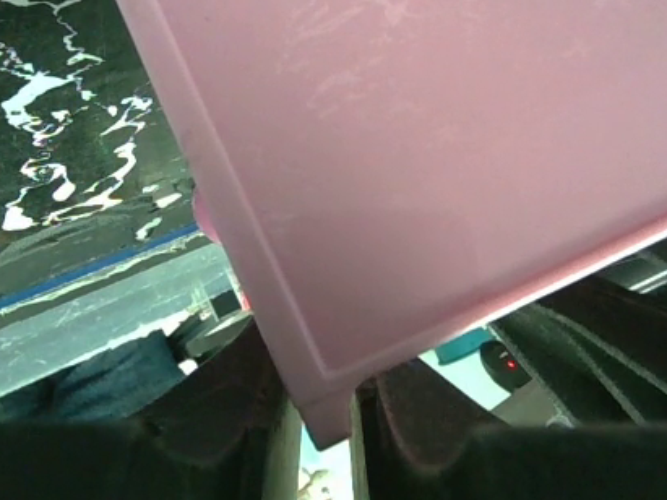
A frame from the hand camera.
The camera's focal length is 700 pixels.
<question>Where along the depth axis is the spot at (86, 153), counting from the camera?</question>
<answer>The distance from the camera to the spot at (86, 153) is 18.5cm.</answer>
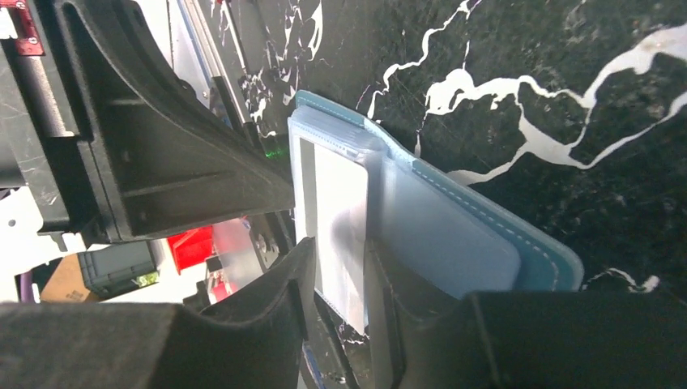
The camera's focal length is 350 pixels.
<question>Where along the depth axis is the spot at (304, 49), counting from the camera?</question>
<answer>The distance from the camera to the spot at (304, 49) is 18.5cm.</answer>
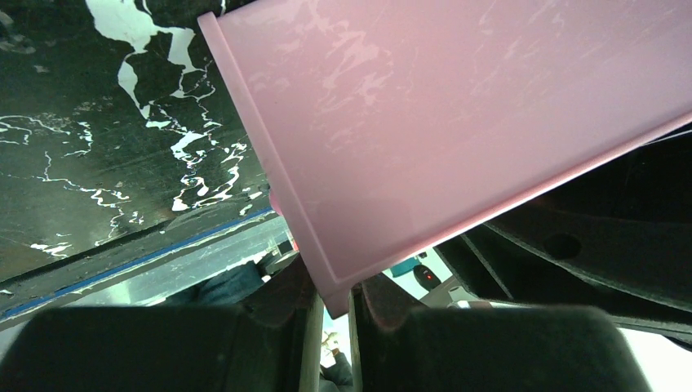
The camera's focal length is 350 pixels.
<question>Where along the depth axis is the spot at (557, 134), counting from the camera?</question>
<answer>The distance from the camera to the spot at (557, 134) is 7.9cm.</answer>
